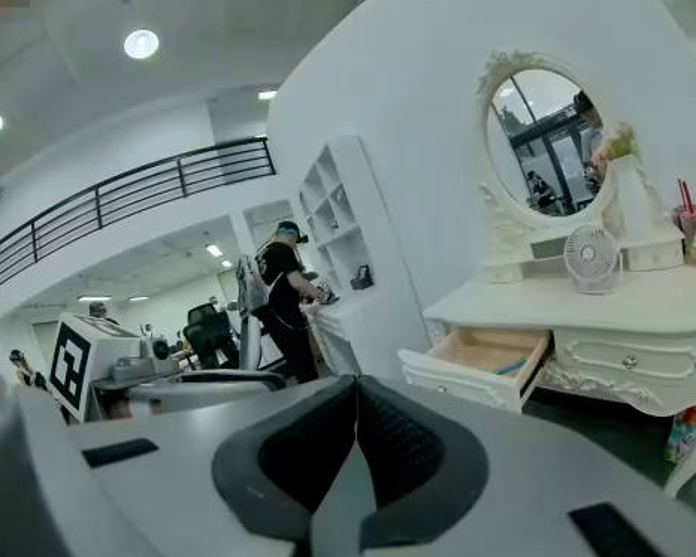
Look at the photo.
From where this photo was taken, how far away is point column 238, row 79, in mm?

3046 millimetres, roughly.

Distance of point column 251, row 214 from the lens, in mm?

Maybe 3485 millimetres.

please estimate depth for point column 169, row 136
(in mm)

3012 millimetres, roughly.

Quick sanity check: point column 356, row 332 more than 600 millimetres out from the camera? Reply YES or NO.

YES

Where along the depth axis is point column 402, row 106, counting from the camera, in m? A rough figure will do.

I'd say 1.04 metres.

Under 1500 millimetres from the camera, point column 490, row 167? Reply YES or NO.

YES

